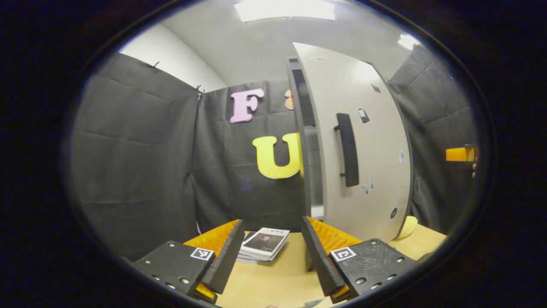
camera-to-surface at (267, 240) distance: 56 cm
camera-to-surface at (184, 230) distance: 70 cm
camera-to-surface at (250, 99) distance: 106 cm
camera-to-surface at (188, 223) distance: 77 cm
